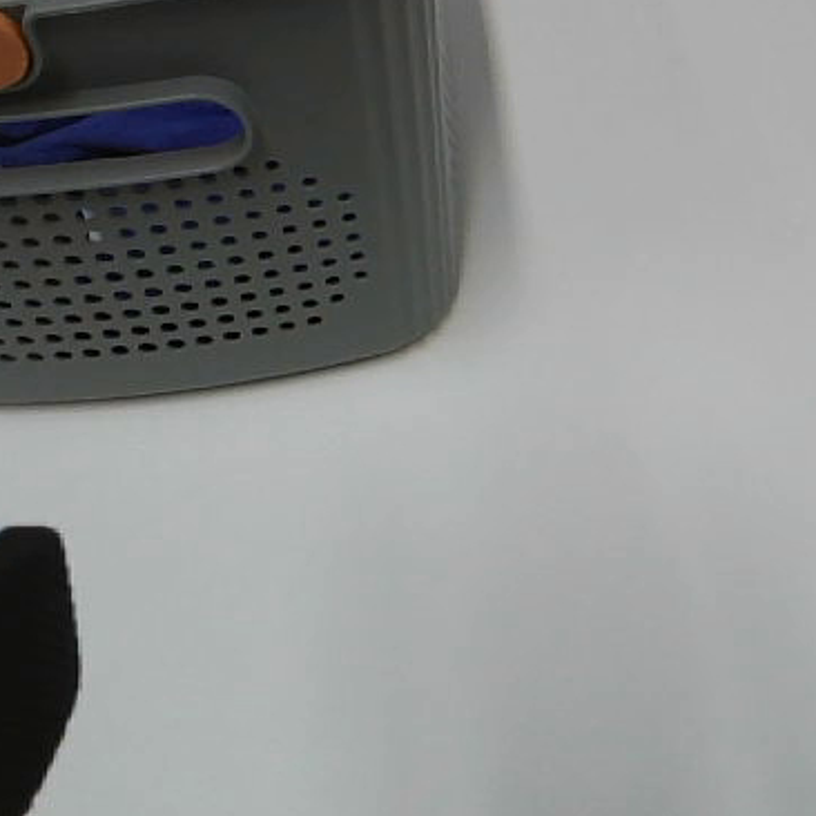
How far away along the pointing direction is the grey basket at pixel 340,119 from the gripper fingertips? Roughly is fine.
It's 25 centimetres.
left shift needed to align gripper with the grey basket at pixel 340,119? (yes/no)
yes
